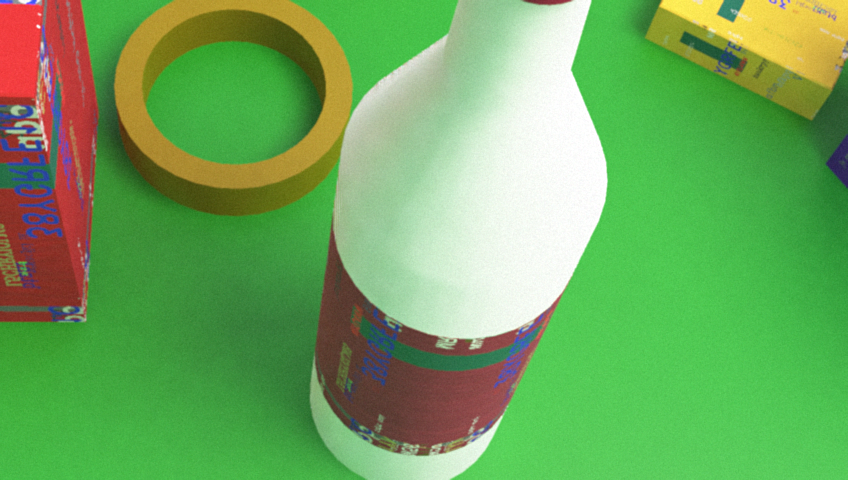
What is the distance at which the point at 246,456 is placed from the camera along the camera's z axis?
0.556 m

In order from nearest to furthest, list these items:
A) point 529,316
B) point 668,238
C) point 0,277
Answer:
point 529,316 → point 0,277 → point 668,238

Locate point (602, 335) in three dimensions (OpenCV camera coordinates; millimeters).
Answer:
(74, 39, 597)

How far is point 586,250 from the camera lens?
2.014 feet

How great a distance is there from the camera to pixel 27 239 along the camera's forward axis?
1.659ft

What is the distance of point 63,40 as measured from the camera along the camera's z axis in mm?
493

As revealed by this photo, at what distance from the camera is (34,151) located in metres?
0.452

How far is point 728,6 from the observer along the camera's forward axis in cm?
64.7

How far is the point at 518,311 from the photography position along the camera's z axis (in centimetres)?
41.6

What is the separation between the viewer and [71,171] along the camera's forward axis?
51.9 cm

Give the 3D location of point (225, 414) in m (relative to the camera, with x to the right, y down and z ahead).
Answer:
(-0.077, 0.068, 0.563)

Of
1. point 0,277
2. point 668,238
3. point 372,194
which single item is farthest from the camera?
point 668,238

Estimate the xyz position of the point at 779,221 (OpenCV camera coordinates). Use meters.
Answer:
(0.155, -0.008, 0.631)

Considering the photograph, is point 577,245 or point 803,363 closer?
point 577,245

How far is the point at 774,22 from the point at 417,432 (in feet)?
0.888

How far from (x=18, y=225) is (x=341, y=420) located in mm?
133

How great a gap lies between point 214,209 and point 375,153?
0.221 m

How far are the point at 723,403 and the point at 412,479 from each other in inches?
5.31

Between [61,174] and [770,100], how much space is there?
1.082 feet

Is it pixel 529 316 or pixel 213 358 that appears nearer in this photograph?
pixel 529 316

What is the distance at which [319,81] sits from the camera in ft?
2.047

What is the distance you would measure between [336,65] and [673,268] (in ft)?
0.547
